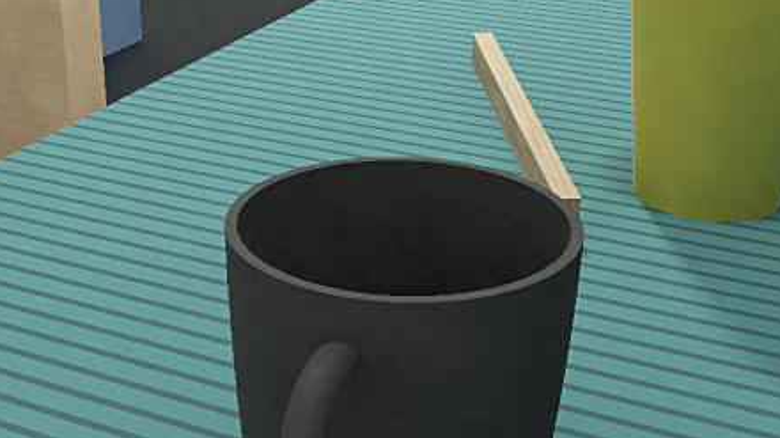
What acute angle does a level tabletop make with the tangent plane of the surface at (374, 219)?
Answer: 88 degrees
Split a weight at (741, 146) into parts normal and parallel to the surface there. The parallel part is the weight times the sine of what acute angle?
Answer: 83 degrees
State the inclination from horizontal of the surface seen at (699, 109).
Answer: 83 degrees
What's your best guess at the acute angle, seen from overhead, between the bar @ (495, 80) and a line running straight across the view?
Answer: 85 degrees
